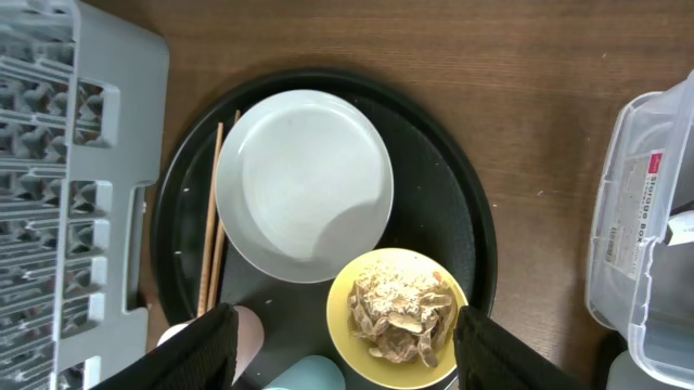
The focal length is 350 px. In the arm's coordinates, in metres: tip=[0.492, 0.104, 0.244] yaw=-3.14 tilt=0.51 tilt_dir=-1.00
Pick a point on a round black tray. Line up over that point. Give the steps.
Round black tray: at (439, 223)
Spot straight below the gripper: (420, 231)
Gap right in the image ≈ 0.017 m
Gap up in the image ≈ 0.007 m
Image right, in the arm's axes = (cos(yaw), sin(yaw)) = (cos(-3.14), sin(-3.14)) = (-1.000, -0.002)
Image up, in the arm's axes = (-sin(yaw), cos(yaw)) = (0.002, -1.000)
Move = gap right * image right + gap up * image up = 0.017 * (-1.000, -0.002) + 0.007 * (0.002, -1.000) = (-0.017, -0.007) m
Goal = tip + move = (0.492, 0.104) + (-0.017, -0.007) = (0.475, 0.097) m
Distance to move = sqrt((-0.017)^2 + (-0.007)^2) = 0.018 m
Lined up to begin with (within 0.02 m)? 0.018 < 0.02, so yes
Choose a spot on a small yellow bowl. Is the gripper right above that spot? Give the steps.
Small yellow bowl: at (408, 375)
Spot straight below the gripper: (420, 231)
Gap right in the image ≈ -0.006 m
Gap up in the image ≈ -0.119 m
Image right, in the arm's axes = (cos(yaw), sin(yaw)) = (cos(-3.14), sin(-3.14)) = (-1.000, -0.002)
Image up, in the arm's axes = (-sin(yaw), cos(yaw)) = (0.002, -1.000)
Move = gap right * image right + gap up * image up = -0.006 * (-1.000, -0.002) + (-0.119) * (0.002, -1.000) = (0.006, 0.119) m
Goal = tip + move = (0.492, 0.104) + (0.006, 0.119) = (0.498, 0.223) m
Distance to move = sqrt(0.006^2 + 0.119^2) = 0.119 m
Lined up (within 0.02 m)? 0.119 >= 0.02, so no
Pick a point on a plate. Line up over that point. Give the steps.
Plate: at (305, 177)
Spot straight below the gripper: (420, 231)
Gap right in the image ≈ -0.115 m
Gap up in the image ≈ 0.050 m
Image right, in the arm's axes = (cos(yaw), sin(yaw)) = (cos(-3.14), sin(-3.14)) = (-1.000, -0.002)
Image up, in the arm's axes = (-sin(yaw), cos(yaw)) = (0.002, -1.000)
Move = gap right * image right + gap up * image up = -0.115 * (-1.000, -0.002) + 0.050 * (0.002, -1.000) = (0.115, -0.050) m
Goal = tip + move = (0.492, 0.104) + (0.115, -0.050) = (0.607, 0.054) m
Distance to move = sqrt(0.115^2 + (-0.050)^2) = 0.125 m
Lined up to begin with (within 0.02 m)? 0.125 >= 0.02, so no
